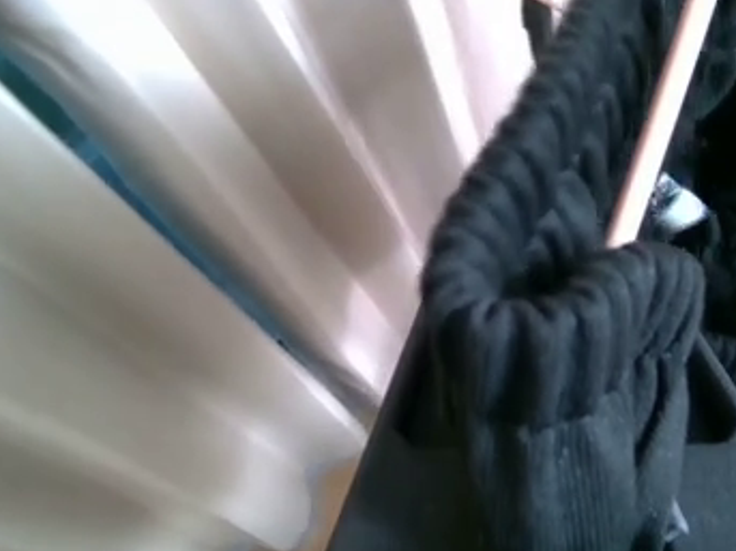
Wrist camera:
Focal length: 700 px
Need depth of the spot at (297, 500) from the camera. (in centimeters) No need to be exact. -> 130 centimeters
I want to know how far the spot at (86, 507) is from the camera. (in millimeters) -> 957 millimeters
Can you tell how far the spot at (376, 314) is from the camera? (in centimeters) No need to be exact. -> 120 centimeters
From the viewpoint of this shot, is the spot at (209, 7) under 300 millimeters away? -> No
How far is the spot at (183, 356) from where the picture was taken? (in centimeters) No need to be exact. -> 93 centimeters
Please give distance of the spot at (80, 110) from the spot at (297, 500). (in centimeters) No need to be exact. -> 84 centimeters
